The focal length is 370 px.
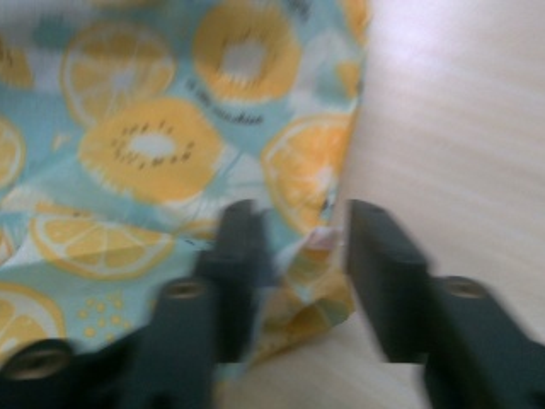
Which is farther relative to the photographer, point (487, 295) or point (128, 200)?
point (128, 200)

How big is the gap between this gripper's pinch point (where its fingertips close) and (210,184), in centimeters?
6.9

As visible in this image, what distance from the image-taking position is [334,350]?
0.463 feet

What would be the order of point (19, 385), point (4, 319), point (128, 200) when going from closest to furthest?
point (19, 385) → point (4, 319) → point (128, 200)

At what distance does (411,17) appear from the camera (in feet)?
0.72

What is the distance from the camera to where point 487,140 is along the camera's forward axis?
181mm

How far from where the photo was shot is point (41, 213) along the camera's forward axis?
0.16m

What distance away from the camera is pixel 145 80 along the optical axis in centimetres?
19.2

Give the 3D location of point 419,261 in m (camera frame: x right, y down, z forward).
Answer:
(0.029, 0.011, 0.072)

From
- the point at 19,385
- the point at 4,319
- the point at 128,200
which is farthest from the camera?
the point at 128,200

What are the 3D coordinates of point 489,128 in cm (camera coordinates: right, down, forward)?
(10.7, -3.8, 18.4)

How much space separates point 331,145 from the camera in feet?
0.56

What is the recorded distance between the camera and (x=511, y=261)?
0.15 metres

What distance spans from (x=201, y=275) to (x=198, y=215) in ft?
0.30

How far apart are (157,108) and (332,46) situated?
9.3 centimetres

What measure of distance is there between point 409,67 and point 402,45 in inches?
0.68

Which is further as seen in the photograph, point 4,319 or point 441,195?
point 441,195

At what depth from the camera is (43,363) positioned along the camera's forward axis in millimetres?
54

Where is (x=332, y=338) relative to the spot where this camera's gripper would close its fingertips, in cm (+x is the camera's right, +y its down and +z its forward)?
(1.6, 4.5, 3.1)

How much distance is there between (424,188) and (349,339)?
7.7 cm

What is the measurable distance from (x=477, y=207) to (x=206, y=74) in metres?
0.15

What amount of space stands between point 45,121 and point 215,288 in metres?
0.17

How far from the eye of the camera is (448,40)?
212 millimetres

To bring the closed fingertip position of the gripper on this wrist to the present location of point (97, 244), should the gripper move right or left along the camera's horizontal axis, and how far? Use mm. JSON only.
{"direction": "left", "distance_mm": 75}

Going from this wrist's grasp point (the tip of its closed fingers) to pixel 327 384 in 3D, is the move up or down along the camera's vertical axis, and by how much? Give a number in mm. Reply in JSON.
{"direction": "down", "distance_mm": 59}

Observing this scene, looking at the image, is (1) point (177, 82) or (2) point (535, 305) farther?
(1) point (177, 82)

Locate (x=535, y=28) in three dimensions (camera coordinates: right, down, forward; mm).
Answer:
(152, -102, 214)
